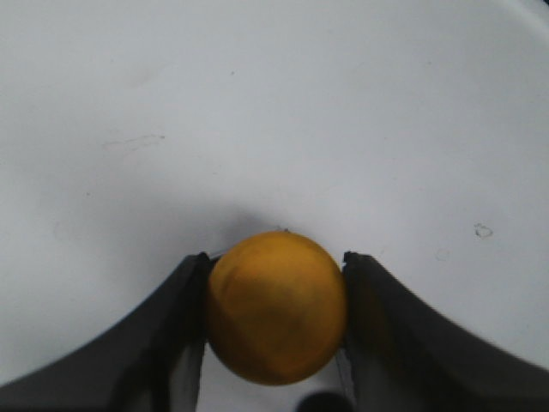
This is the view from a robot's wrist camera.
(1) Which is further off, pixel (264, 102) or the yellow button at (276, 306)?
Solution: Pixel (264, 102)
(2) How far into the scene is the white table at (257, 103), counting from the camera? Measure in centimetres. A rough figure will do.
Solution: 19 cm
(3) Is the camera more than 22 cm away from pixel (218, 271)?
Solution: No
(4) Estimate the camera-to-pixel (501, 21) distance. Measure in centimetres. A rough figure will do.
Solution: 21 cm
